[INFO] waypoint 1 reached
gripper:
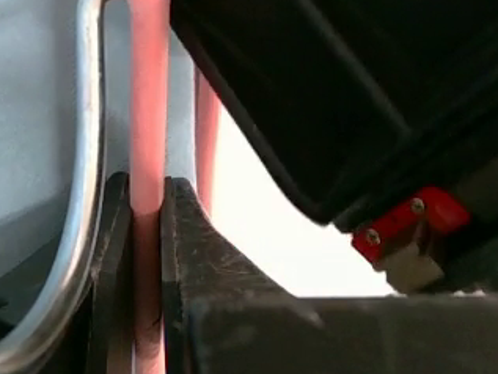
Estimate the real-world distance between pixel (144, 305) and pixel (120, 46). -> Looks like 53 mm.
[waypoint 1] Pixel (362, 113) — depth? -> 98 mm, roughly.
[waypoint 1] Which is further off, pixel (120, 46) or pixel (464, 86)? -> My answer is pixel (120, 46).
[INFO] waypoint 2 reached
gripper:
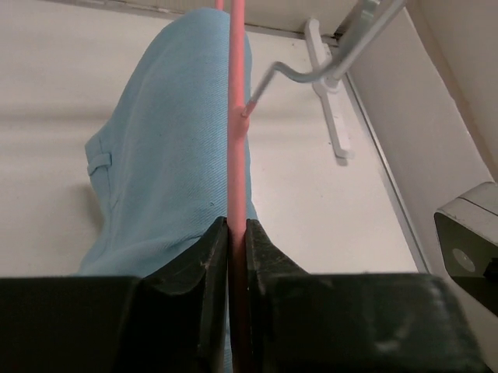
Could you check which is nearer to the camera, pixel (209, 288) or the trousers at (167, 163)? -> Pretty sure it's pixel (209, 288).
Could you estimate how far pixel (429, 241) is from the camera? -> The depth is 658 mm.
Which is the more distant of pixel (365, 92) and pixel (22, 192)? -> Pixel (365, 92) is more distant.
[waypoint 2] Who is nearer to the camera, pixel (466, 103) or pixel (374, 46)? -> Going with pixel (466, 103).
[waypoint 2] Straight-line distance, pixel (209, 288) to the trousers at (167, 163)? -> My estimate is 124 mm.
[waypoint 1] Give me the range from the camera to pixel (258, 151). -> The depth is 110 mm.
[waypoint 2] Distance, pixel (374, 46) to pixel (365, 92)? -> My estimate is 112 mm.
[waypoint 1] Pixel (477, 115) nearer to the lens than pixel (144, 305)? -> yep
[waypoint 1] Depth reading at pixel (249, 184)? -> It's about 204 mm away.
